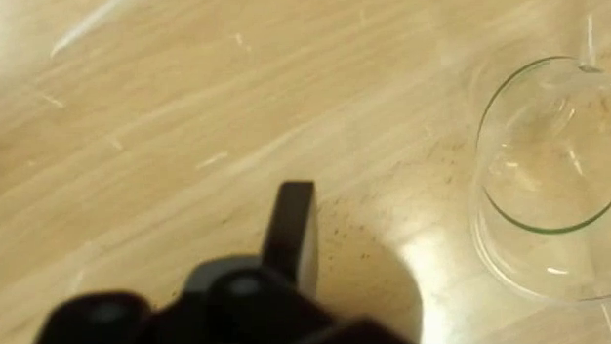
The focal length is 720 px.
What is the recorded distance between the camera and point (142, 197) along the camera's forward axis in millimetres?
364

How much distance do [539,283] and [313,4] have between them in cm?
19.6

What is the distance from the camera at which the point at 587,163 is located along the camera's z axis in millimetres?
353

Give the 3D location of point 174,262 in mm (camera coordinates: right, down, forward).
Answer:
(-67, 47, 381)

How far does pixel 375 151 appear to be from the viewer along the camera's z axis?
35.1cm

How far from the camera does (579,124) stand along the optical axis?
344 millimetres

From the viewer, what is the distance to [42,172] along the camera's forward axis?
35.9cm

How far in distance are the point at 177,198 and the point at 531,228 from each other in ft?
0.600

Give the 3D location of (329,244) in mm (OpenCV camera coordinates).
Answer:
(13, 38, 374)

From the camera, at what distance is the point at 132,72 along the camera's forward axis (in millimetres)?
336

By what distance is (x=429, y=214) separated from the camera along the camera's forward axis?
0.366 meters

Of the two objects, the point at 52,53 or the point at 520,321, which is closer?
the point at 52,53

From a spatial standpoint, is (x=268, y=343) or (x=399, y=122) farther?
(x=399, y=122)

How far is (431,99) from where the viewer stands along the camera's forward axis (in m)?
0.339

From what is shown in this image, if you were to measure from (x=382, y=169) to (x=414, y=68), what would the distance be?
54 millimetres

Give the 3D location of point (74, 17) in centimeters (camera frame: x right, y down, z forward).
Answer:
(-9.9, -6.7, 32.7)

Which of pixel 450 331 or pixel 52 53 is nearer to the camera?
pixel 52 53

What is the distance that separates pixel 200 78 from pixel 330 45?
0.061 metres

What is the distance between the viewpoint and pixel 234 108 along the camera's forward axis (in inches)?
13.49

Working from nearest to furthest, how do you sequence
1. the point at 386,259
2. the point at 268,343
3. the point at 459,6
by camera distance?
the point at 268,343 < the point at 459,6 < the point at 386,259

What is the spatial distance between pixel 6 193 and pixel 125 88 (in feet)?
0.270

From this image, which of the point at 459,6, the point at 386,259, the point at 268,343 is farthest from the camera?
the point at 386,259

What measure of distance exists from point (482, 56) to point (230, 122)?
12.3 centimetres
